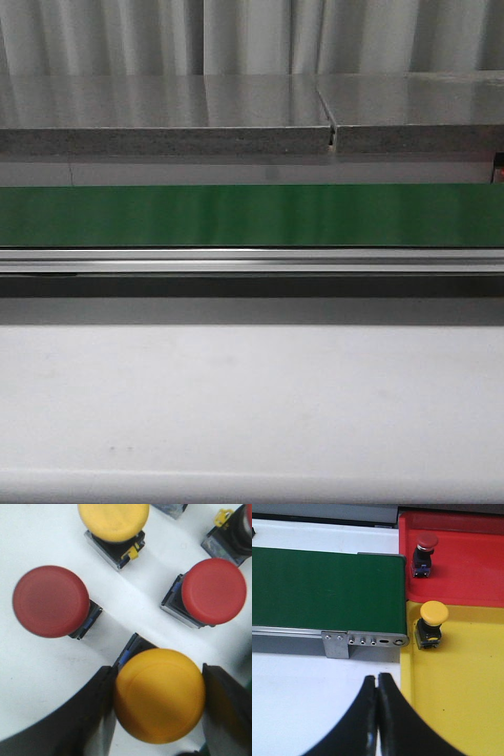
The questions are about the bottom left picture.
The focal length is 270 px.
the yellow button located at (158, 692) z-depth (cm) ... 11
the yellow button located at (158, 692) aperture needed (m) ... 0.04
